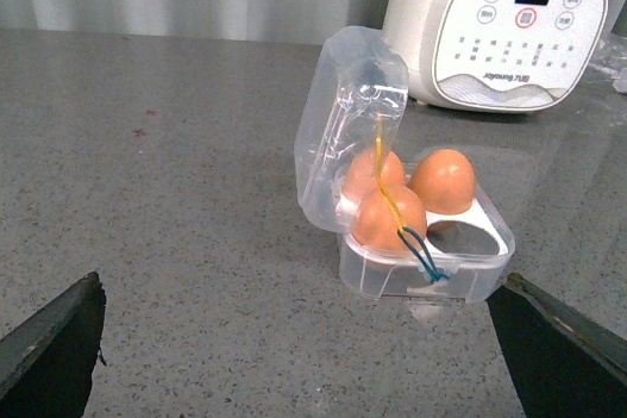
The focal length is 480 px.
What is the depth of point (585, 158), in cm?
45.5
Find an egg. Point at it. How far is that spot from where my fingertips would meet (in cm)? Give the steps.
Where the fingertips would meet: pixel (296, 290), depth ≈ 10.2 cm
Egg: pixel (441, 180), depth ≈ 29.6 cm
Forward = object depth - fingertip depth = 29.6 - 10.2 = 19.4 cm
Right of the fingertips ≈ 10.8 cm
Down from the fingertips ≈ -2.8 cm
Distance = √(forward² + right² + down²) = √(19.4² + 10.8² + (-2.8)²) = 22.4 cm
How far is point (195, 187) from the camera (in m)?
0.371
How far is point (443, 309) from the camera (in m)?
0.273
